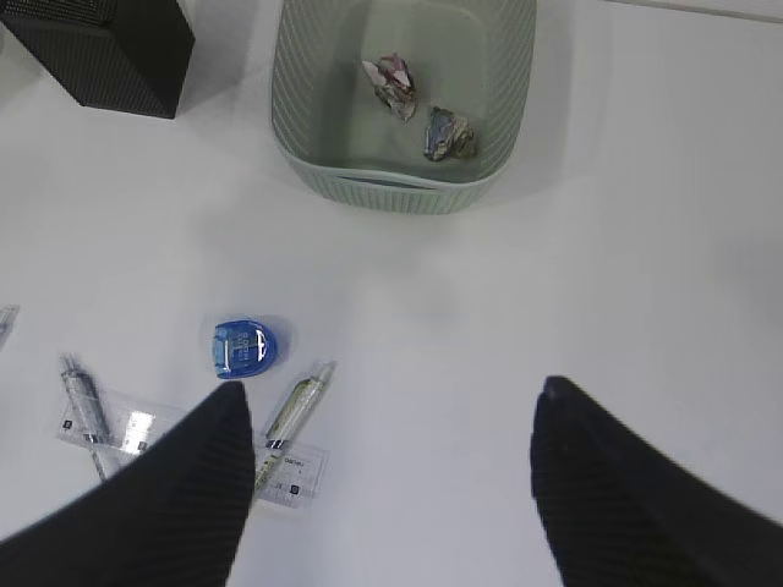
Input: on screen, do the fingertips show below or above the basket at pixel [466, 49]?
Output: below
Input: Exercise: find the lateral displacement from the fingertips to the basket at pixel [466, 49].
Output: 6.8 centimeters right
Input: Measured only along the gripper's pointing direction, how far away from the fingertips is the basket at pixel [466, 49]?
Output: roughly 39.3 centimeters
